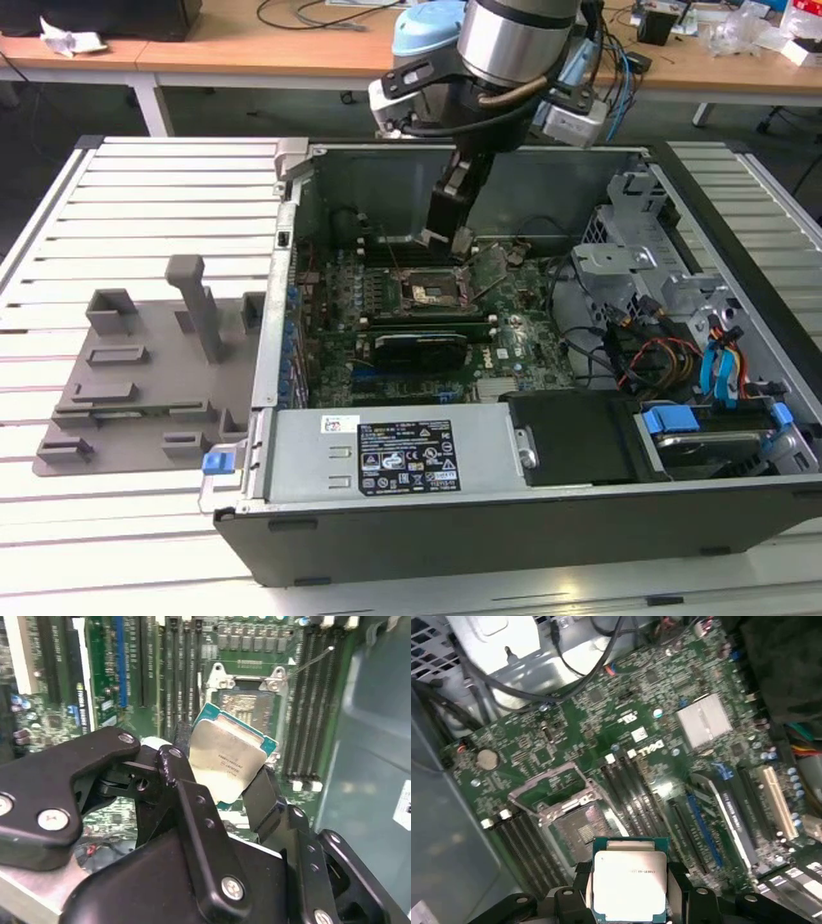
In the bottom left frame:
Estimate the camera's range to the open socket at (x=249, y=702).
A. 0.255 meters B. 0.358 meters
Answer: A
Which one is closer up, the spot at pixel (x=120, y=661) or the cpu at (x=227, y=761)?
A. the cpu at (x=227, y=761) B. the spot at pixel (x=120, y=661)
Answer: A
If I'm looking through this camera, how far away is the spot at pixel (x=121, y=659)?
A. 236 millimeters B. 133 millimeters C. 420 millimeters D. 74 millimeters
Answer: A
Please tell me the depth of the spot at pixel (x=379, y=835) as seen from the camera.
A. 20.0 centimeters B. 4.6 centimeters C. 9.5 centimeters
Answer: A
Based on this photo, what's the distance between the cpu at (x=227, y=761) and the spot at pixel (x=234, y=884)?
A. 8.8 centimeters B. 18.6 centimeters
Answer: A
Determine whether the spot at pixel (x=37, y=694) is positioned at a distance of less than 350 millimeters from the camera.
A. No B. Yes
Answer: B
